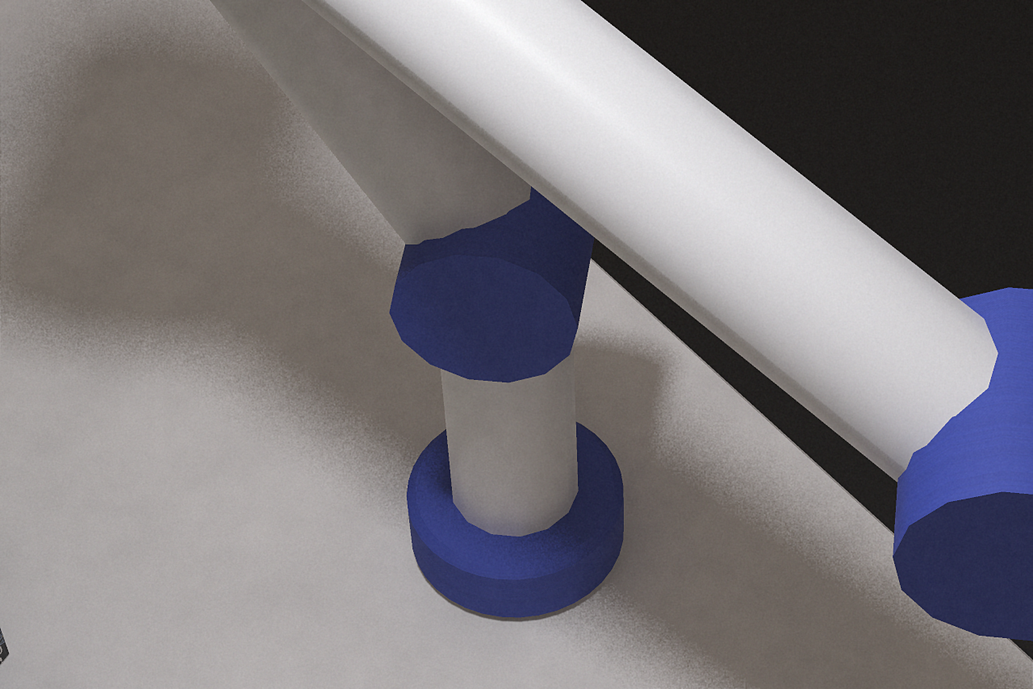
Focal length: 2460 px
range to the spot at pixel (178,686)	102 cm
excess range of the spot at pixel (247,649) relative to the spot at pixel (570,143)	31 cm
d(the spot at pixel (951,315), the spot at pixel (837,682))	34 cm
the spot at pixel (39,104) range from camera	126 cm
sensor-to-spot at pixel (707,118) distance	72 cm
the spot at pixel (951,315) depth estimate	70 cm
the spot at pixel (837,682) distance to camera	101 cm
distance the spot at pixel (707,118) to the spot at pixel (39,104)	62 cm
